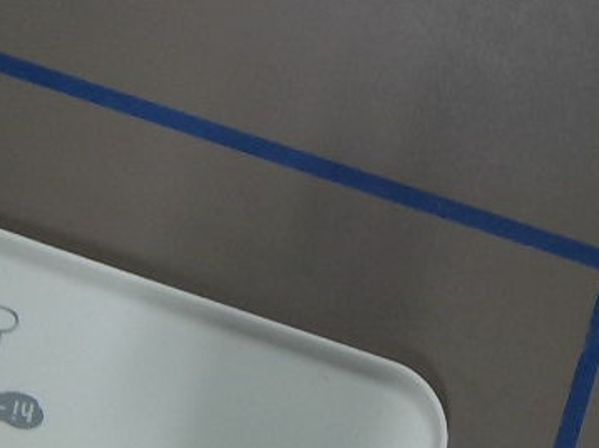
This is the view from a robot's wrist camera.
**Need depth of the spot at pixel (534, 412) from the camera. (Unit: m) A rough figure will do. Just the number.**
0.36

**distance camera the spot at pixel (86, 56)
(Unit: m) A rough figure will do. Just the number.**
0.41

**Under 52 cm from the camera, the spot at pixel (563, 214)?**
yes

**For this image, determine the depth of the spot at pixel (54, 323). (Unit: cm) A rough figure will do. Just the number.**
39

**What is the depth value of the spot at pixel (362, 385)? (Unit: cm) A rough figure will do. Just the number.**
37

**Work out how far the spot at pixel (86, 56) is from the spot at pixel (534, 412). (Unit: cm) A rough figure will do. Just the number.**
29

